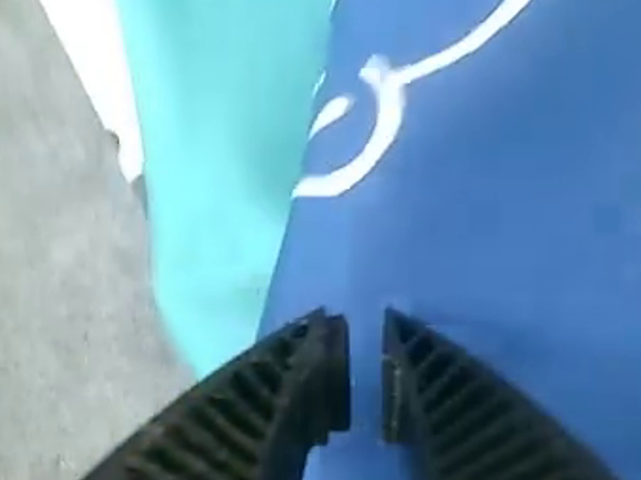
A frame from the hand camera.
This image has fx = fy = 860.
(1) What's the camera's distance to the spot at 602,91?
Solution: Around 14.9 cm
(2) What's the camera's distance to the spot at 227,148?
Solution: Around 17.2 cm
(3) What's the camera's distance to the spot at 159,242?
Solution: Around 18.1 cm
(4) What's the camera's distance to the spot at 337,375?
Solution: Around 13.1 cm
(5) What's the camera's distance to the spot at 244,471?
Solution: Around 9.9 cm
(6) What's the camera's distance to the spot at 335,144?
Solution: Around 15.9 cm
